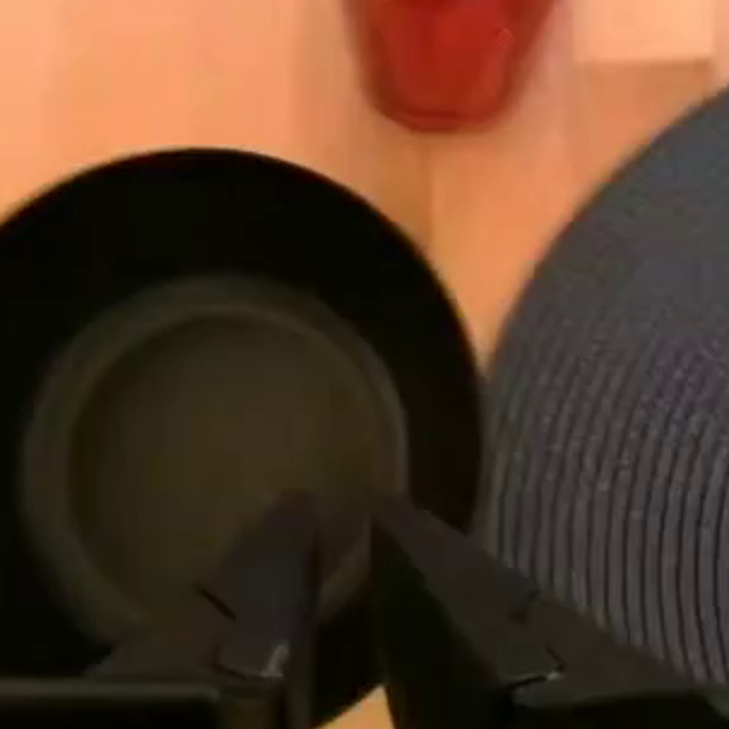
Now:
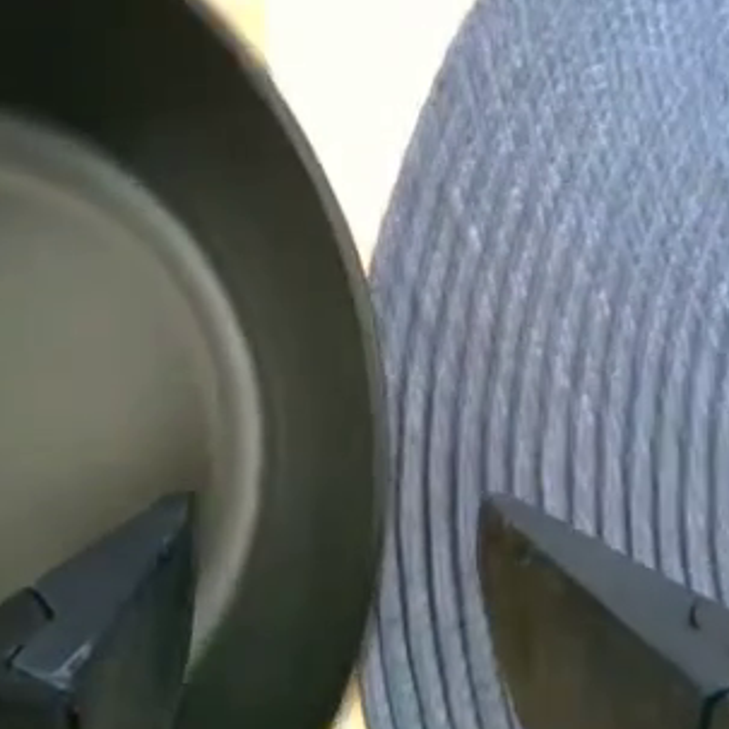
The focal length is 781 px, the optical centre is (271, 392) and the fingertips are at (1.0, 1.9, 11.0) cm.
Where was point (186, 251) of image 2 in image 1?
[374, 363]
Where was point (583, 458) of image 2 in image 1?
[599, 512]
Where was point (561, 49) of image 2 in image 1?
[606, 273]
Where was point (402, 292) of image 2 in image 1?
[498, 403]
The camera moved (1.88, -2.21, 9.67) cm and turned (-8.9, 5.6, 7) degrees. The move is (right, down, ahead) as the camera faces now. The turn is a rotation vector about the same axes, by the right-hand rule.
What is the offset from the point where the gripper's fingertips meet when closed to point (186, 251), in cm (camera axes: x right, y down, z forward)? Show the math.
Match in image 1: (374, 363)
Lens distortion: small
Without the rotation = (374, 363) rotated by (8.9, -5.6, -7) degrees = (287, 233)
Shift in x = 287 − 186 = 101 px
Pixels from centre = 287 − 271 = 16 px
Depth = (focal length × move right − pixels from centre × move ahead) / shift = (781 × 1.88 − 16 × 9.67) / 101 = (1468.28 − 154.72) / 101 = 1313.56 / 101 = 13.0 cm
Right of the camera = (x − centre x) × depth / focal length = (186 − 271) × 13.0 / 781 = -1.4 cm
Down from the camera = (y − centre y) × depth / focal length = (251 − 392) × 13.0 / 781 = -2.3 cm
Offset = (right, down, depth) − fingertips = (-1.4, -2.3, 13.0) − (1.0, 1.9, 11.0) = (-2.4, -4.2, 2.0) cm
Between the fingers? no
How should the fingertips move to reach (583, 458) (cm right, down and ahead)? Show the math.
Match in image 1: (599, 512)
Lens distortion: small
Without the rotation = (599, 512) rotated by (8.9, -5.6, -7) degrees = (515, 353)
Shift in y = 353 − 458 = -105 px
Pixels from centre = 353 − 392 = -39 px
Depth = (focal length × move down − pixels from centre × move ahead) / shift = (781 × (-2.21) − (-39) × 9.67) / (-105) = (-1726.01 − (-377.13)) / (-105) = -1348.88 / (-105) = 12.8 cm
Right of the camera = (x − centre x) × depth / focal length = (583 − 271) × 12.8 / 781 = 5.1 cm
Down from the camera = (y − centre y) × depth / focal length = (458 − 392) × 12.8 / 781 = 1.1 cm
Offset = (right, down, depth) − fingertips = (5.1, 1.1, 12.8) − (1.0, 1.9, 11.0) = (4.1, -0.8, 1.8) cm
Between the fingers? no
